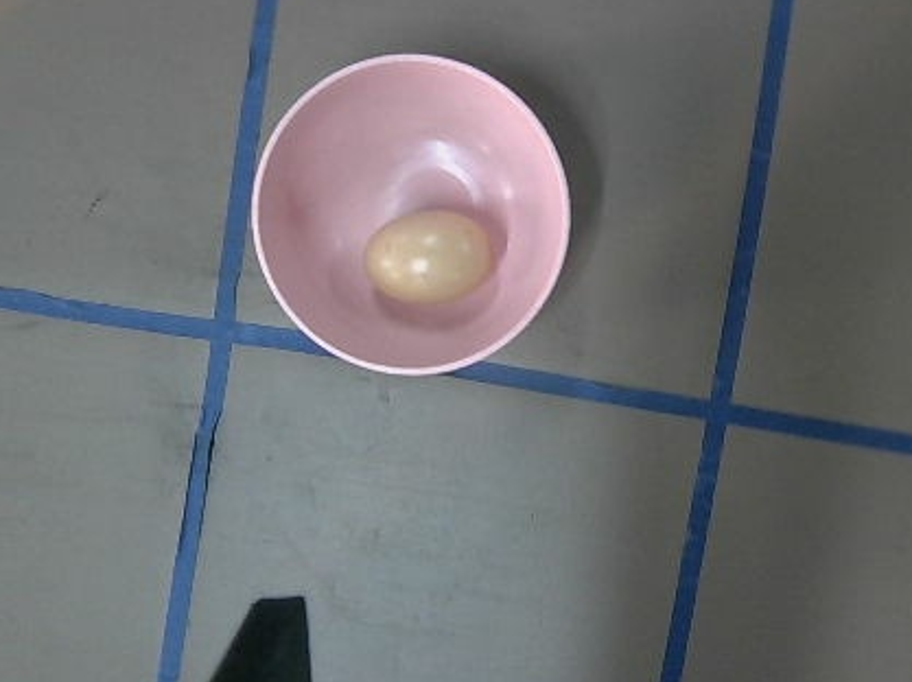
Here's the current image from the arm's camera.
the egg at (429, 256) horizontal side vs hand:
left
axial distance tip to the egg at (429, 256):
11.6 inches
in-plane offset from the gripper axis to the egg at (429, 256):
left by 2.3 inches / up by 1.0 inches
